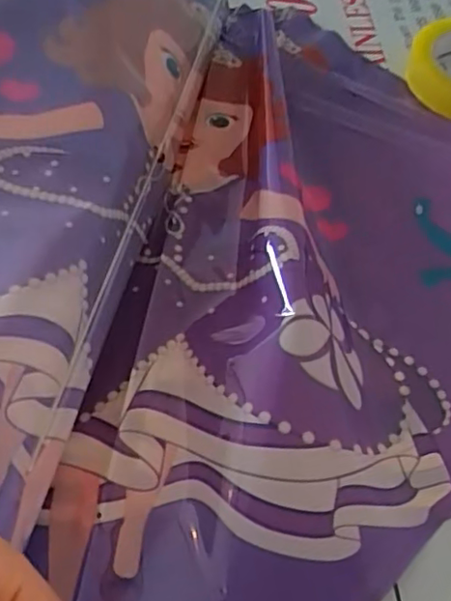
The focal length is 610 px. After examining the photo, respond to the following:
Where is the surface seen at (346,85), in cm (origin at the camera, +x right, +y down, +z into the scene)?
(9.6, -17.1, 49.5)

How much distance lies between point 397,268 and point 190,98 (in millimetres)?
198

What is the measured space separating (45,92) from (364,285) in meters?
0.23

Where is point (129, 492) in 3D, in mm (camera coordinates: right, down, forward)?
(-48, 97, 305)

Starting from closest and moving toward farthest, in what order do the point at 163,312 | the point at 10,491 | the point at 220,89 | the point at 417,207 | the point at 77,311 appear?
the point at 10,491 → the point at 77,311 → the point at 163,312 → the point at 417,207 → the point at 220,89

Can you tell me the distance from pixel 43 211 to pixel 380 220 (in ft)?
0.72

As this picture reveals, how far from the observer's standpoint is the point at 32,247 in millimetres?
323

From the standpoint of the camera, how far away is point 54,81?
386 millimetres

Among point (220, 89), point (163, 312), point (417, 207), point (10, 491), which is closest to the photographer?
point (10, 491)

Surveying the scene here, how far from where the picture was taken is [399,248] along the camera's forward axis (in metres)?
0.41

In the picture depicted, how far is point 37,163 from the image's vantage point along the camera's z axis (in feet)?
1.18

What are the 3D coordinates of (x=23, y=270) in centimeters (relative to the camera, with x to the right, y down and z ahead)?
(-10.2, -1.5, 31.2)

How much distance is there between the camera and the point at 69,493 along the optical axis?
0.31 meters

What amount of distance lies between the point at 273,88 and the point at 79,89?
13.0cm

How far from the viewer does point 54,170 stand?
359 millimetres

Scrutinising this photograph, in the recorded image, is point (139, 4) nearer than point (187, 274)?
No

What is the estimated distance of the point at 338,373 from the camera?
327 mm

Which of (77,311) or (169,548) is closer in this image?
(169,548)

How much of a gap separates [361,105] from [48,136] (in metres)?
0.25

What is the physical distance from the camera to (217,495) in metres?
0.30

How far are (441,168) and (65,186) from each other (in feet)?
0.87

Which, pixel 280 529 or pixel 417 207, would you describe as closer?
pixel 280 529

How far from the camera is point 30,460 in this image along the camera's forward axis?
0.28 meters
